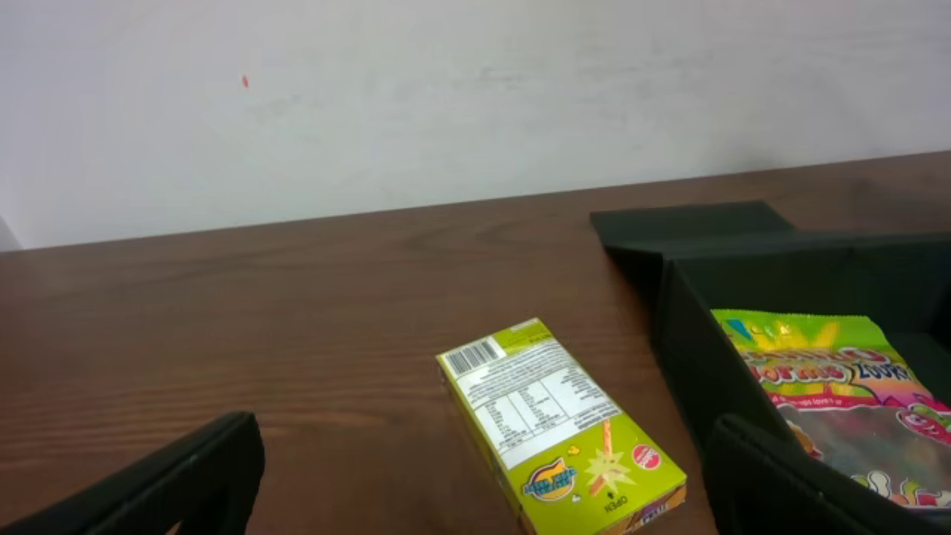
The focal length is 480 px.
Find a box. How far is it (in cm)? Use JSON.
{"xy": [589, 477], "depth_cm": 24.1}
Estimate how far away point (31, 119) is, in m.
0.54
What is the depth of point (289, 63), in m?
0.52
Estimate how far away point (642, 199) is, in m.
0.57
